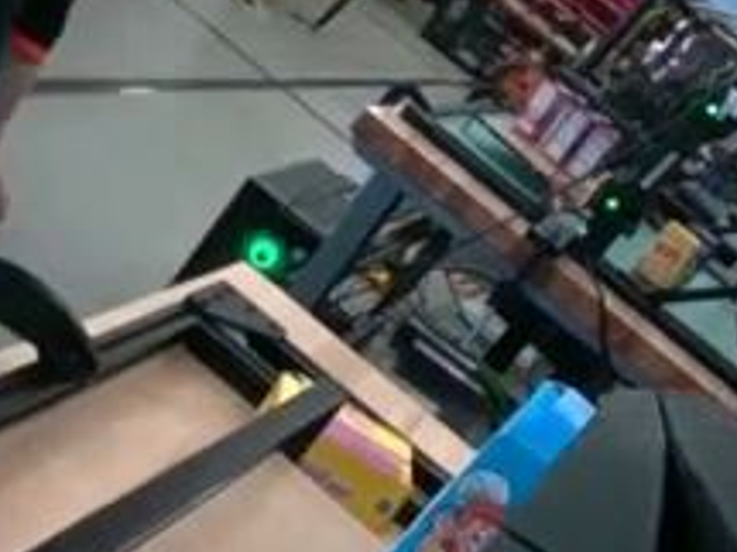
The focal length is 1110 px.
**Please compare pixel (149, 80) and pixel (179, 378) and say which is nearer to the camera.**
pixel (179, 378)

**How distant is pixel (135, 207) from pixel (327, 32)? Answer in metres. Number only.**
2.64

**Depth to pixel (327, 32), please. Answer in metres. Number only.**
5.57

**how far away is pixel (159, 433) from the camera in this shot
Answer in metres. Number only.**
0.67

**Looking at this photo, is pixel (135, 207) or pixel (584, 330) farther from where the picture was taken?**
pixel (135, 207)

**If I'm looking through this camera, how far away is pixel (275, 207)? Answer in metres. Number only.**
2.31

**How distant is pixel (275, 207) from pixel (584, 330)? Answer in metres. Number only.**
0.82

